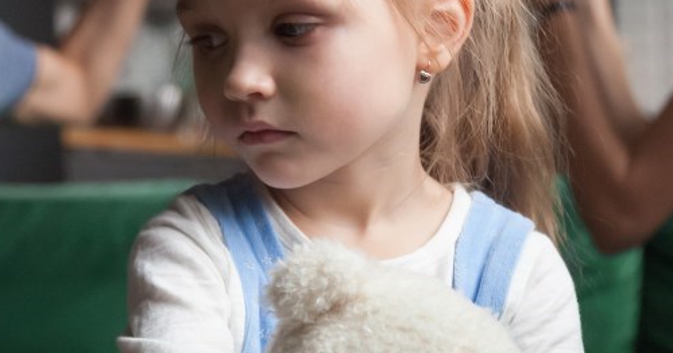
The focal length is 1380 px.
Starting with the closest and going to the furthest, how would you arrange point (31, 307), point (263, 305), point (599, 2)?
point (263, 305)
point (599, 2)
point (31, 307)

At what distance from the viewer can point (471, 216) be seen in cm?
74

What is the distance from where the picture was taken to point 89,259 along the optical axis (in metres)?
2.00

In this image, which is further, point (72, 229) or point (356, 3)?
point (72, 229)

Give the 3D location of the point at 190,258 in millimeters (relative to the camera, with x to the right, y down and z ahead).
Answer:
(-74, 41, 696)

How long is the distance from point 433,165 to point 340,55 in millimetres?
135

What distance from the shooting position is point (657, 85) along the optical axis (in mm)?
5207

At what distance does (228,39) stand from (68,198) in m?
1.43

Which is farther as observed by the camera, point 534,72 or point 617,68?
point 617,68

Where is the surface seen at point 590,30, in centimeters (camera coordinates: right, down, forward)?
(23, -13, 126)

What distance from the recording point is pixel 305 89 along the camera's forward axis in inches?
26.0

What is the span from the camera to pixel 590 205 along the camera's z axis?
1.25 meters

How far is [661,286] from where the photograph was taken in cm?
189

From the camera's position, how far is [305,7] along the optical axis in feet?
2.16

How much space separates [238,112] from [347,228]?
106 millimetres

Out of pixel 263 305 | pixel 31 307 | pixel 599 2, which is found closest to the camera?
pixel 263 305

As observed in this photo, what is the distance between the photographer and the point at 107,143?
3703mm

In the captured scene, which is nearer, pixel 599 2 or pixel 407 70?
pixel 407 70

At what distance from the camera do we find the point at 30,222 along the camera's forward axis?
2032 mm

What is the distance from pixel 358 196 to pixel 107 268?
4.28 ft

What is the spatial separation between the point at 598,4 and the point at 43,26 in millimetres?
2267

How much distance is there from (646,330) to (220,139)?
1308 mm

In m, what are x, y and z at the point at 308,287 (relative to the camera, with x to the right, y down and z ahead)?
(-0.01, 0.05, 0.61)
